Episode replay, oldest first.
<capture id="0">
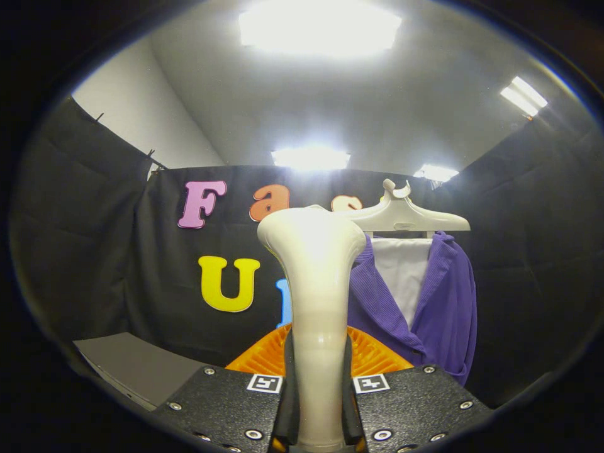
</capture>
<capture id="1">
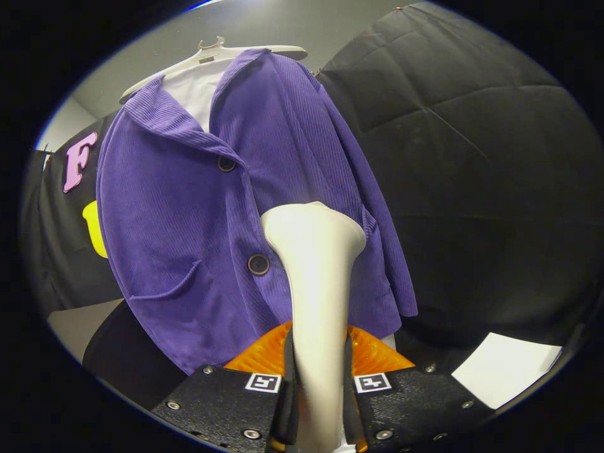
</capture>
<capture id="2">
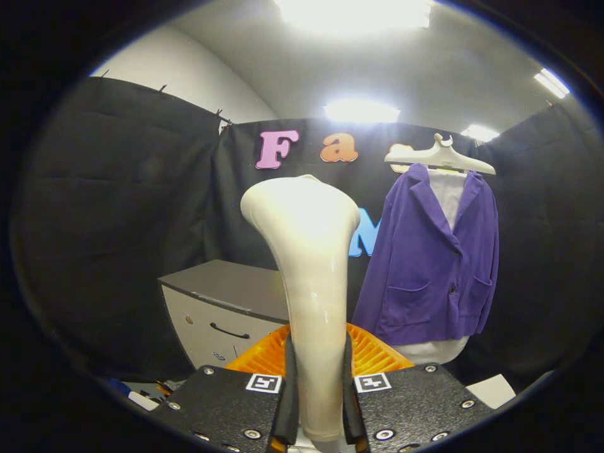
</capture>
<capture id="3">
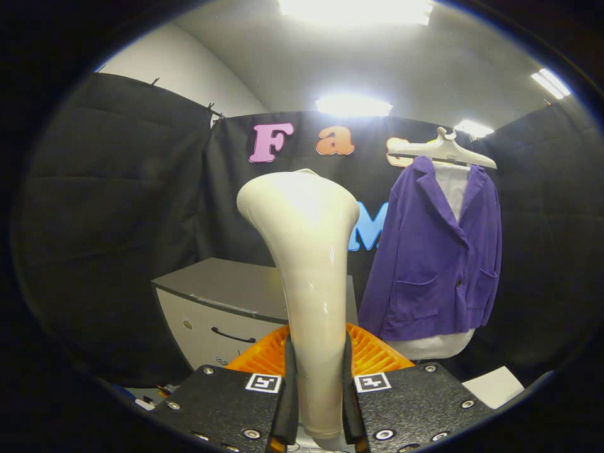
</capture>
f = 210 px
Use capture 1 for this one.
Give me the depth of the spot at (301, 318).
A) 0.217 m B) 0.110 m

B)

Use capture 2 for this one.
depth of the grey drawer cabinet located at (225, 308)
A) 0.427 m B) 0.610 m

A)

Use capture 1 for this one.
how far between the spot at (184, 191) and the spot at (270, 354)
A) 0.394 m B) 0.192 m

B)

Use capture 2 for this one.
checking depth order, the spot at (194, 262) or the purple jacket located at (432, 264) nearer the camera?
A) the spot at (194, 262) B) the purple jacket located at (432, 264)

B)

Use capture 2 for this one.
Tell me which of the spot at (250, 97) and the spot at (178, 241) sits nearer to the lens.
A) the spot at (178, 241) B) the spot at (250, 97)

A)

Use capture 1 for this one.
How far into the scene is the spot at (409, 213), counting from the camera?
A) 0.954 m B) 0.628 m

B)

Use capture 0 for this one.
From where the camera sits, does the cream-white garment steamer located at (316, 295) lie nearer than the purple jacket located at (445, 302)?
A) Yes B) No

A)

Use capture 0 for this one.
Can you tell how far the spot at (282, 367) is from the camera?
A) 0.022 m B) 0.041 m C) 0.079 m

C)

